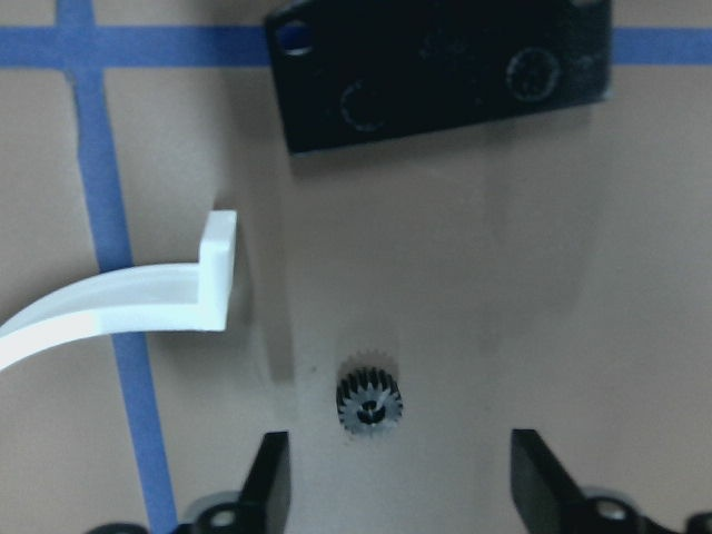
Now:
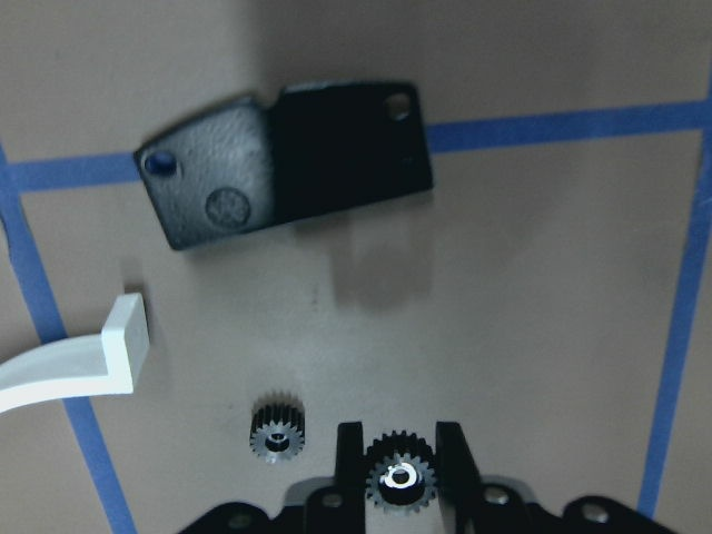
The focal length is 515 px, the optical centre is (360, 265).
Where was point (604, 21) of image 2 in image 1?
out of view
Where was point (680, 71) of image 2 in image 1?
out of view
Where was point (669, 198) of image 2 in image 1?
out of view
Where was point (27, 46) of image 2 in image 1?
out of view
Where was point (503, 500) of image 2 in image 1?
on the gripper
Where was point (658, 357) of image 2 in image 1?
out of view
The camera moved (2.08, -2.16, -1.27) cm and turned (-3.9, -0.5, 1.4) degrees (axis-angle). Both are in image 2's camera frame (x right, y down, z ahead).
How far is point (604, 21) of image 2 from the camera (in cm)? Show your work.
In image 1: out of view, so can't triangulate
Depth by eye ~ 15.2 cm
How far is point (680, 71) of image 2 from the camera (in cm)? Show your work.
In image 1: out of view, so can't triangulate
Depth by eye ~ 16.2 cm
